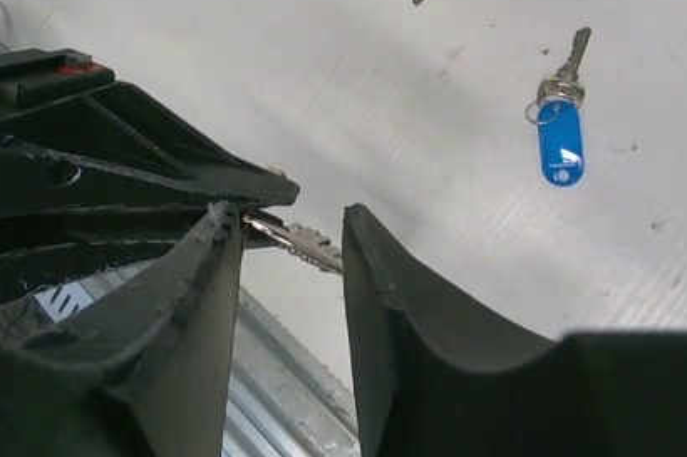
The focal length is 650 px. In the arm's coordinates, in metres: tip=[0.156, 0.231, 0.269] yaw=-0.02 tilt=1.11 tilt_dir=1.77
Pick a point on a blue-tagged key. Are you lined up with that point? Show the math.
Blue-tagged key: pixel (560, 94)
Spot straight below the gripper: (471, 245)
Offset right in the image: about 0.054 m
Offset up in the image: about 0.084 m
Image right, in the arm's axes = (cos(yaw), sin(yaw)) = (cos(-0.02), sin(-0.02)) = (1.000, -0.020)
Image up, in the arm's axes = (-sin(yaw), cos(yaw)) = (0.020, 1.000)
Move = offset right * image right + offset up * image up = 0.054 * (1.000, -0.020) + 0.084 * (0.020, 1.000) = (0.056, 0.083) m
New position = tip + move = (0.156, 0.231) + (0.056, 0.083) = (0.212, 0.314) m
Length of the move = sqrt(0.056^2 + 0.083^2) = 0.100 m
Lined up (within 0.02 m)? 0.100 >= 0.02, so no
